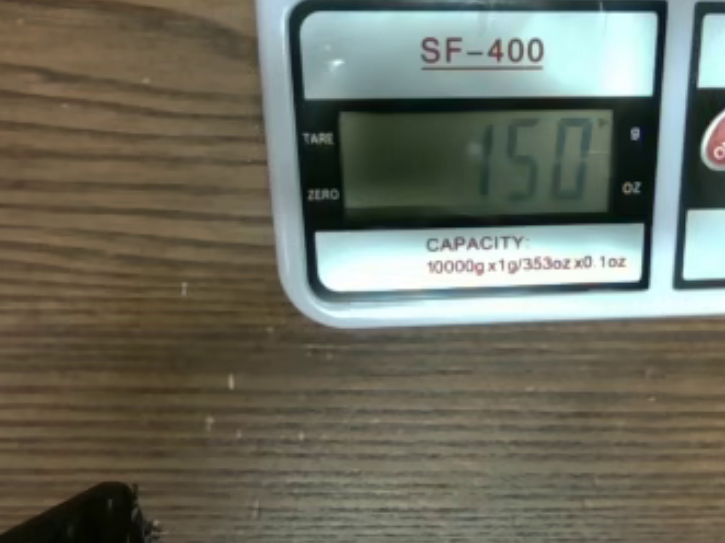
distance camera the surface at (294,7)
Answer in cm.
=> The depth of the surface at (294,7) is 13 centimeters.
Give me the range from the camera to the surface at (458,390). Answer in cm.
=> The surface at (458,390) is at a depth of 16 centimeters.
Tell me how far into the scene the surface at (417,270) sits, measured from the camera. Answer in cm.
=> The z-distance from the camera to the surface at (417,270) is 14 centimeters.
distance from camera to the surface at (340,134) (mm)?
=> From the viewpoint of this photo, the surface at (340,134) is 134 millimeters away.
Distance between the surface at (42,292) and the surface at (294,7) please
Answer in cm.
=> The actual distance between the surface at (42,292) and the surface at (294,7) is close to 8 centimeters.
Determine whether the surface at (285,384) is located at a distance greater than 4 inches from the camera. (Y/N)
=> Y
